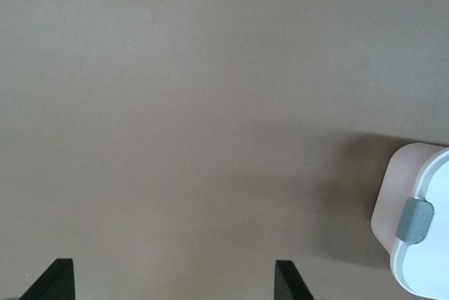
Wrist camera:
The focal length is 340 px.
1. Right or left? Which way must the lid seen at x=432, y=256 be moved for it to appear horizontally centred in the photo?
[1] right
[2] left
[2] left
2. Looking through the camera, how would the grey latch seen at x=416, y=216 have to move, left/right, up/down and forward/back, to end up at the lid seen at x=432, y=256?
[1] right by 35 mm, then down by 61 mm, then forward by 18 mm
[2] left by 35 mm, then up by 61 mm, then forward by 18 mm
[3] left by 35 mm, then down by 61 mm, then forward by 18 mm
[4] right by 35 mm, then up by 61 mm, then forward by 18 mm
[1] right by 35 mm, then down by 61 mm, then forward by 18 mm
